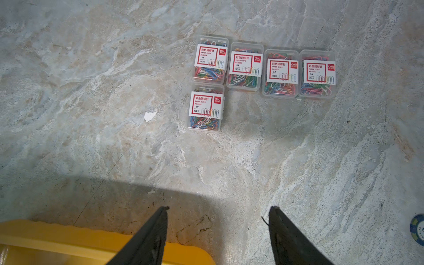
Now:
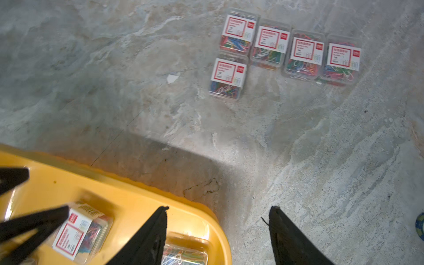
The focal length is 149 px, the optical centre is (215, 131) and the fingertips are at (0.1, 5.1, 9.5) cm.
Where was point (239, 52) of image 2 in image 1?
[214, 81]
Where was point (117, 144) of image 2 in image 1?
[100, 195]
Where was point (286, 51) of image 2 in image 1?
[262, 74]
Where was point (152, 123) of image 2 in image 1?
[135, 166]
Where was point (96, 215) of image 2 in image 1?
out of view
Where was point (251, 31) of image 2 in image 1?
[223, 58]
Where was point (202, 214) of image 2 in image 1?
out of view
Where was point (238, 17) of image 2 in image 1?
[209, 45]
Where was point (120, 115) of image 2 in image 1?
[100, 163]
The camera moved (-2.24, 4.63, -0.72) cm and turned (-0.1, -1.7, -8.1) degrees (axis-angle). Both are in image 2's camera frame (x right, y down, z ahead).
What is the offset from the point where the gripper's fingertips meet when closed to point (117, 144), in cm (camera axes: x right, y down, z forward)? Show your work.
Match in image 1: (100, 195)
Lens distortion: small, but non-square pixels can throw off triangulation
Depth by eye ≈ 24.3 cm
Right of the camera = (x - centre x) · depth / focal length = (117 - 215) · 24.3 / 149 = -16.0 cm
Down from the camera = (y - centre y) · depth / focal length = (144 - 131) · 24.3 / 149 = 2.1 cm
From the fingertips = (right, down, depth) - fingertips = (-16.0, 2.1, 24.3) - (0.1, 5.1, 9.5) = (-16.1, -3.0, 14.8) cm
Between the fingers? no
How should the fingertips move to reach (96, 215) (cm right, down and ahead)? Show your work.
Match in image 1: out of view, so can't triangulate
Depth by eye ≈ 20.6 cm
Right of the camera ≈ -16.5 cm
Down from the camera ≈ 10.9 cm
From the fingertips = (right, down, depth) - fingertips = (-16.5, 10.9, 20.6) - (0.1, 5.1, 9.5) = (-16.6, 5.8, 11.1) cm
Between the fingers? no
